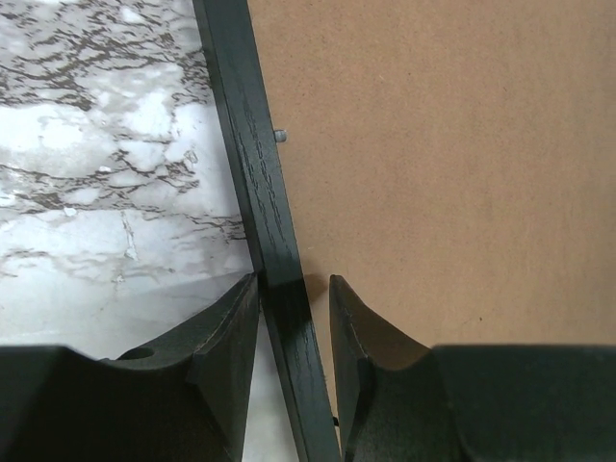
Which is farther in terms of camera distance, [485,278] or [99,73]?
[485,278]

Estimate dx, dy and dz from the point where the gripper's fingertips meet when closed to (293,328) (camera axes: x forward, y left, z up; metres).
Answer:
(0.002, 0.001, -0.018)

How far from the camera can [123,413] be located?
0.049 metres

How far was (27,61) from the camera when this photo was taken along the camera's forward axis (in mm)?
114

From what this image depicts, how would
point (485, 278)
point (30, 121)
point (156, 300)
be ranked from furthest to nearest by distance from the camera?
point (485, 278), point (156, 300), point (30, 121)

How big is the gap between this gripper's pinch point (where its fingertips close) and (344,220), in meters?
0.035

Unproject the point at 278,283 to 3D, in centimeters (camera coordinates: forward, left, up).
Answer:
(14.6, 1.3, -1.8)

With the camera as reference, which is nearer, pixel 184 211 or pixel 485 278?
pixel 184 211

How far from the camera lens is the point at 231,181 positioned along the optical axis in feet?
0.477

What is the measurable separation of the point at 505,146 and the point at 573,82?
7.0 centimetres

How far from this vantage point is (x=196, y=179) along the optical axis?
140 millimetres

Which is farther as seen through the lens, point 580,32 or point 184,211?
point 580,32

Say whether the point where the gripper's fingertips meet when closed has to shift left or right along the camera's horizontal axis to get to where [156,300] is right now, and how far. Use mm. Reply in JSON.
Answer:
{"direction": "left", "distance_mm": 50}

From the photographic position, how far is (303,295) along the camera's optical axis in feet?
0.497

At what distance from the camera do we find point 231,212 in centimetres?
14.7

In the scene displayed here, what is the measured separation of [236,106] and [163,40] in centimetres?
3.3

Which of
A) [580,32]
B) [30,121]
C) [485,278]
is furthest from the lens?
[580,32]

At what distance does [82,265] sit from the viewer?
126 mm

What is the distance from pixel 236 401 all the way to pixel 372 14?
0.158 m

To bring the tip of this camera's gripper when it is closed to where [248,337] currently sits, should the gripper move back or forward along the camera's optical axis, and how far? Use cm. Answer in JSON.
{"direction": "back", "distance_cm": 2.6}

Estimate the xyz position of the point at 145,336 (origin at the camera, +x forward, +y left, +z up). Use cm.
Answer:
(13.7, 6.1, -3.7)

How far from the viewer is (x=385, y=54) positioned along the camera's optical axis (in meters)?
0.163

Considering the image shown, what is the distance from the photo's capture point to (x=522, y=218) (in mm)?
210

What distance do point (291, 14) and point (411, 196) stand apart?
91mm

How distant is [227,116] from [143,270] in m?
0.063

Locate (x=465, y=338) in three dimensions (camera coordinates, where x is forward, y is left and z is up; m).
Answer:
(0.198, -0.081, -0.054)

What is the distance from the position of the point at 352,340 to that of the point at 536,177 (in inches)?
7.25
